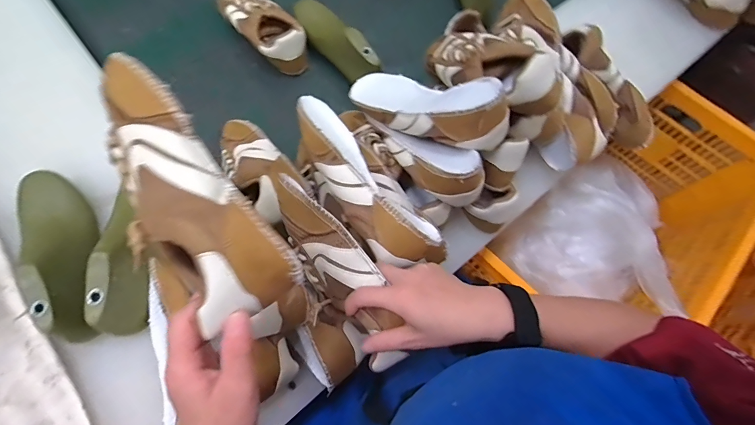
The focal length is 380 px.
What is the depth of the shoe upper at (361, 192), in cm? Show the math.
Opposite edges: (297, 100), (440, 263)
Actual size ~ 24.1 cm
Size in the image = sqrt((440 - 297)**2 + (263 - 100)**2) = 217 px
Distance from the camera = focal length * actual size / size in the image = 380 * 24.1 / 217 = 42.2 cm
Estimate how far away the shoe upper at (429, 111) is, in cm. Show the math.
Opposite edges: (351, 102), (509, 108)
Actual size ~ 20.2 cm
Size in the image = sqrt((509 - 351)**2 + (108 - 102)**2) = 158 px
Distance from the camera = focal length * actual size / size in the image = 380 * 20.2 / 158 = 48.6 cm
